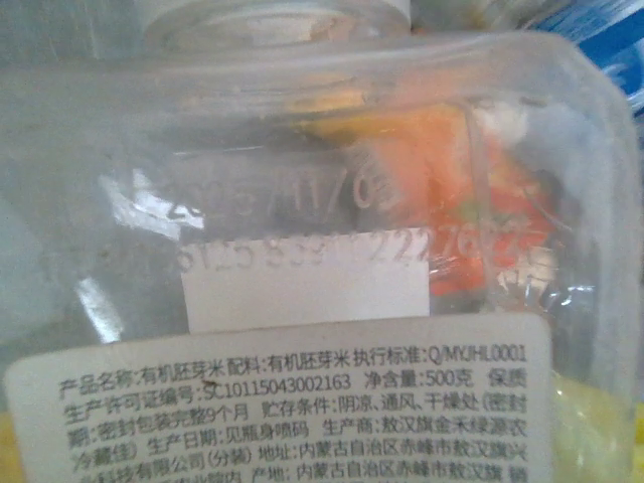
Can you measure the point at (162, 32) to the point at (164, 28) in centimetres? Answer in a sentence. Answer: A string stretched from the point at (162, 32) to the point at (164, 28) would measure 0.2 cm.
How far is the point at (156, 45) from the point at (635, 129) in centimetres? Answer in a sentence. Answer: From the point at (156, 45) to the point at (635, 129) it is 23.7 cm.
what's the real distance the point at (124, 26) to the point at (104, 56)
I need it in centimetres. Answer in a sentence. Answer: The estimated distance from the point at (104, 56) to the point at (124, 26) is 1.8 cm.
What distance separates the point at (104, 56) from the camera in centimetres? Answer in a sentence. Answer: The point at (104, 56) has a depth from the camera of 19.4 cm.
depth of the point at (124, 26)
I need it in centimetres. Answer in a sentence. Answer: Along the camera's viewing axis, the point at (124, 26) is 19.5 cm out.
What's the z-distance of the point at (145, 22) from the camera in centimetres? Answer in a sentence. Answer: The depth of the point at (145, 22) is 19.7 cm.
